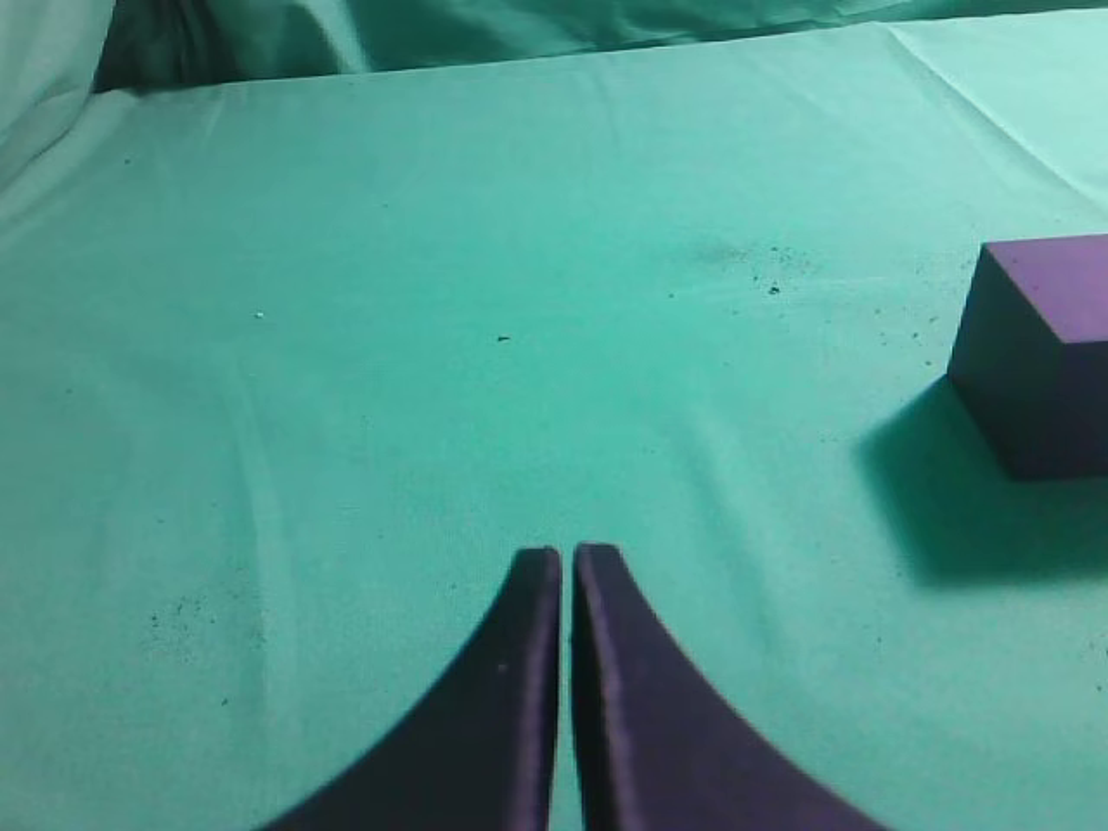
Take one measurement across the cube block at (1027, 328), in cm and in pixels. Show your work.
Real span ≈ 8.5 cm
Edge pixels: (1027, 241), (1027, 480)
Apparent span = 480 - 241 = 239 px
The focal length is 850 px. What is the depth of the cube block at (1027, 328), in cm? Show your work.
Depth = focal length · real span / apparent span = 850 · 8.5 / 239 = 30.2 cm
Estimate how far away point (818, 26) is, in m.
0.671
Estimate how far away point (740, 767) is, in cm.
6.9
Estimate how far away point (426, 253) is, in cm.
45.3
